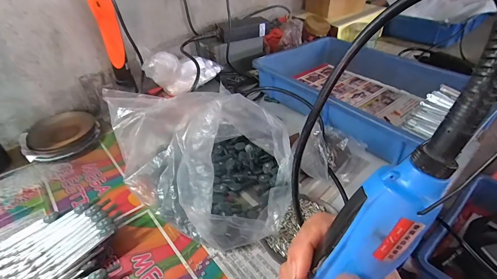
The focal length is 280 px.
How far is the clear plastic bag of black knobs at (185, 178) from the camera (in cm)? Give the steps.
Endpoints: (124, 169), (290, 168)
Real span ≈ 26.0 cm
Span in the image = √((290 - 124)² + (169 - 168)²) = 166 px
Distance = focal length × real span / span in the image = 280 × 26.0 / 166 = 43.9 cm
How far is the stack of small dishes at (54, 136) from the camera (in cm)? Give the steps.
Endpoints: (20, 151), (100, 124)
Real span ≈ 16.5 cm
Span in the image = √((100 - 20)² + (151 - 124)²) = 84 px
Distance = focal length × real span / span in the image = 280 × 16.5 / 84 = 55.0 cm
